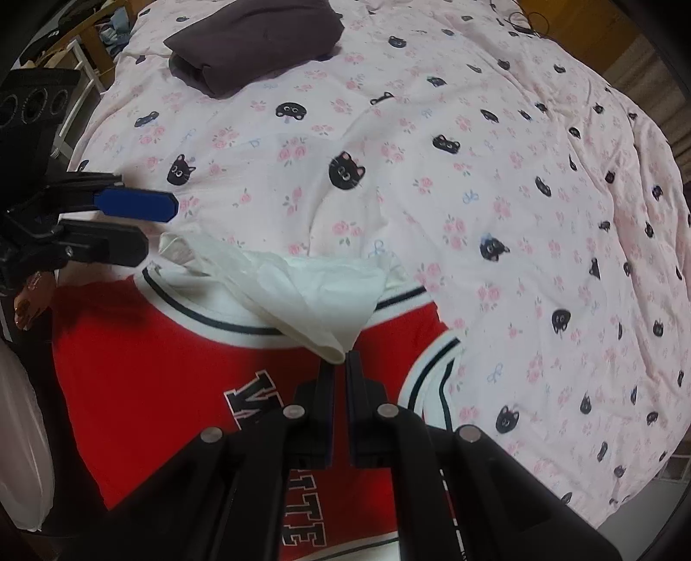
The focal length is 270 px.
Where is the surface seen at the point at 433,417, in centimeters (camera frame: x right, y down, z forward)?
(7.7, 10.2, 18.7)

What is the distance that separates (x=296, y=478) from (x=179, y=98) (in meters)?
0.415

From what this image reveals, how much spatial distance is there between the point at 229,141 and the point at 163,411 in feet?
0.786

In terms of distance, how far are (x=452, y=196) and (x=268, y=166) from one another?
0.173 m

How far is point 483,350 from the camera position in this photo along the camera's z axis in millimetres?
201

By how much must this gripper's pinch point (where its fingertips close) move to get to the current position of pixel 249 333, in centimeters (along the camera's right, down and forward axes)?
(-6.2, -0.7, 4.5)

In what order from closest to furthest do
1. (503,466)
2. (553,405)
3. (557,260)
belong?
(503,466), (553,405), (557,260)

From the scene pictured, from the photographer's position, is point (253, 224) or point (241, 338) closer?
point (241, 338)

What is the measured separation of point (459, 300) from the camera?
0.206 metres

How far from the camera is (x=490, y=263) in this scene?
21.7cm

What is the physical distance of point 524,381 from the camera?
0.201 m

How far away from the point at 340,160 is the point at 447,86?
0.265 metres

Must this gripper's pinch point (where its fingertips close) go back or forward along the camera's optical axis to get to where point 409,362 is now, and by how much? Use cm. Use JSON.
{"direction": "forward", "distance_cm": 5.4}

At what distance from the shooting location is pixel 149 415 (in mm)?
154

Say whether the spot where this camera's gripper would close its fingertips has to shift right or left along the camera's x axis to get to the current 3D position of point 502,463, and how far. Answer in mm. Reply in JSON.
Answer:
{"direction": "right", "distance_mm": 43}

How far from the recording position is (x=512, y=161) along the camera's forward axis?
25.2cm

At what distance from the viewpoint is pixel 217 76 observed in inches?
7.89

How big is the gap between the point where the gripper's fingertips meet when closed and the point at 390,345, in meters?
0.067

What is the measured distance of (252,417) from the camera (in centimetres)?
16.5

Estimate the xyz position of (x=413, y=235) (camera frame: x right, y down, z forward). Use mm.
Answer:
(63, -46, 214)

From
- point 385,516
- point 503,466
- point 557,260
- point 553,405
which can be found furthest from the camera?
point 557,260

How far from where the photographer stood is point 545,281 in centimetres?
22.0

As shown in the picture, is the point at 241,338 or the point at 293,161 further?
the point at 293,161

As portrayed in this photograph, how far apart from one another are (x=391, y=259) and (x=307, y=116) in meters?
0.169

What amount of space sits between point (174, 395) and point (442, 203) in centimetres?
28.0

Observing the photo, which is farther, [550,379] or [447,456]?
[550,379]

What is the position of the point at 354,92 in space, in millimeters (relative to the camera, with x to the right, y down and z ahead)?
(18, -227, 244)
